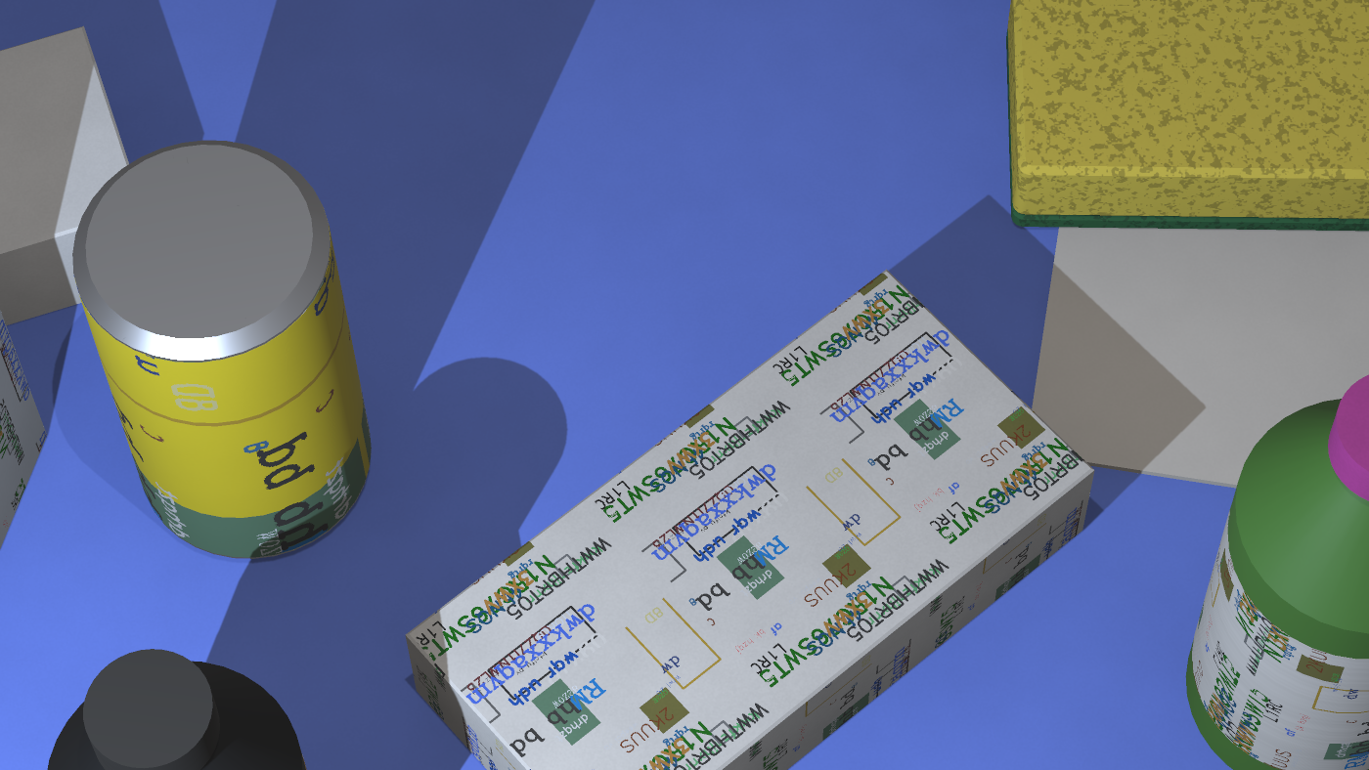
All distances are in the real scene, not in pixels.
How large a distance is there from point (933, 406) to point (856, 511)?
0.039 metres

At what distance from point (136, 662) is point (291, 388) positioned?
0.115m

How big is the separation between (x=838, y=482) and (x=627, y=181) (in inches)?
5.54

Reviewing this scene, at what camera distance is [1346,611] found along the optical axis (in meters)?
0.832

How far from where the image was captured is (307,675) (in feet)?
3.111

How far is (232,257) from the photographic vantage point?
2.859 feet

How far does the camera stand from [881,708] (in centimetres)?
94.1

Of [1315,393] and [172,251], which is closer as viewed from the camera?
[172,251]

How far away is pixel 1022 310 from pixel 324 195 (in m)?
0.211

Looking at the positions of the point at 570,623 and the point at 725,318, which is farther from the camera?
the point at 725,318

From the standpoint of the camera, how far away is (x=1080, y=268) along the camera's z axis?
3.301 feet

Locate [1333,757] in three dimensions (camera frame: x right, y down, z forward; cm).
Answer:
(17.1, 9.8, 90.2)

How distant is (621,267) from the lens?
3.316ft

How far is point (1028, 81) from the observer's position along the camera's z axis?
1.000 metres

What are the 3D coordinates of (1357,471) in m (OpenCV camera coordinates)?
(0.159, 0.020, 0.807)

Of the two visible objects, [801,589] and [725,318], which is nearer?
[801,589]

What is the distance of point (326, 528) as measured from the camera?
96.3 centimetres

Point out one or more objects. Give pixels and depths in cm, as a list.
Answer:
- box (762, 560): 92.1 cm
